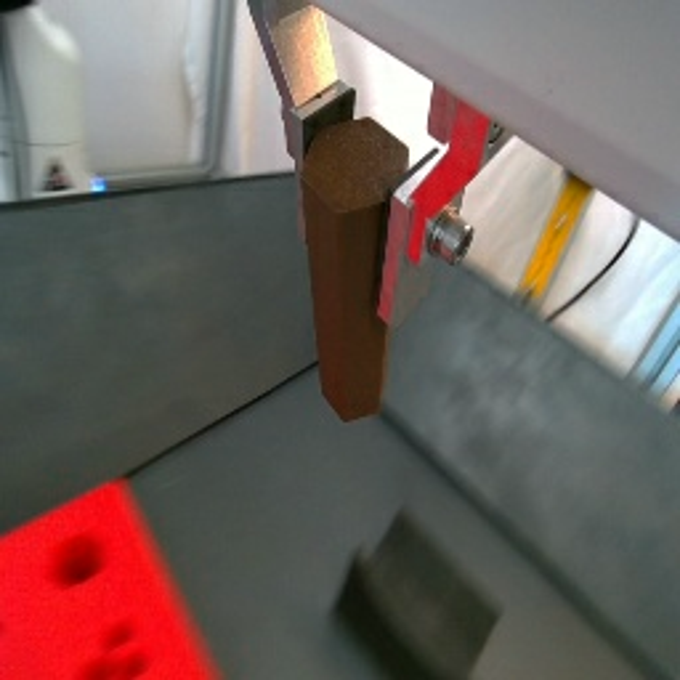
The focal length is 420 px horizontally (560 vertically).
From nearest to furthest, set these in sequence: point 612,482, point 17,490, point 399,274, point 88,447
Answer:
point 399,274, point 17,490, point 88,447, point 612,482

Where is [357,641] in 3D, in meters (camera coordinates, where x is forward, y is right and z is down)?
(0.373, 0.023, 0.202)

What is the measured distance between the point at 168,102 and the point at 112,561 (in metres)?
0.817

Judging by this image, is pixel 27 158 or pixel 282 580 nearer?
pixel 282 580

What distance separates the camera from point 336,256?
12.4cm

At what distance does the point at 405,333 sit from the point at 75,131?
1.585 ft

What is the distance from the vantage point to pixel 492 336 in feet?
1.869

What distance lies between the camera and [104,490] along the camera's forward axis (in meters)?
0.347

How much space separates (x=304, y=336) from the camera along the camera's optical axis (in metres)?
0.596

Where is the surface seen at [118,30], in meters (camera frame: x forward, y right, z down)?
(0.787, -0.409, -0.448)

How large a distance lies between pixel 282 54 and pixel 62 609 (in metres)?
0.311

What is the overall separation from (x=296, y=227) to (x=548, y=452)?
15.85 inches

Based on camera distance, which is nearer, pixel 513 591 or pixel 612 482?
pixel 513 591

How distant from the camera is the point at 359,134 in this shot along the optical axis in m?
0.130

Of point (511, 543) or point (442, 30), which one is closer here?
point (442, 30)

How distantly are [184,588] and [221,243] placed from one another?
29.4cm

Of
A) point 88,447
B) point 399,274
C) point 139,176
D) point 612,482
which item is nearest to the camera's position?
point 399,274

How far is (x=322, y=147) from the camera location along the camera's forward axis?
0.421 feet

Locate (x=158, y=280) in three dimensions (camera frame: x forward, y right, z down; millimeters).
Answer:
(452, -189, -51)

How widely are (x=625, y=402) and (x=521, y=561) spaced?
196mm

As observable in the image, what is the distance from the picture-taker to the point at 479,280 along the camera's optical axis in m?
0.595

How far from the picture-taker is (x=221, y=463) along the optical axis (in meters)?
0.460

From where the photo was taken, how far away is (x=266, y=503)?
443 mm
